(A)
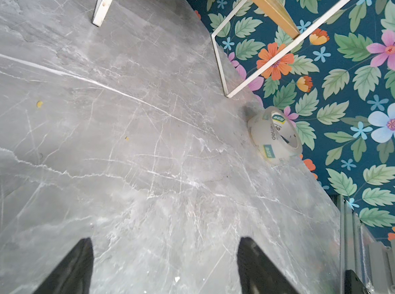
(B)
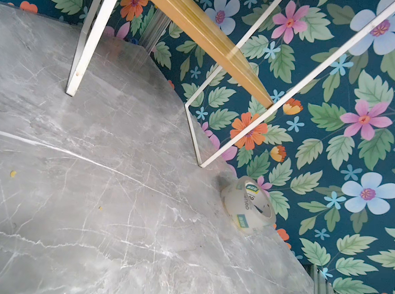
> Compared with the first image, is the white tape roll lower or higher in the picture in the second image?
Lower
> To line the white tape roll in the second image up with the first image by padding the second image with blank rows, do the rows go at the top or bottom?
Bottom
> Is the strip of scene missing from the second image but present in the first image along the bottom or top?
Bottom
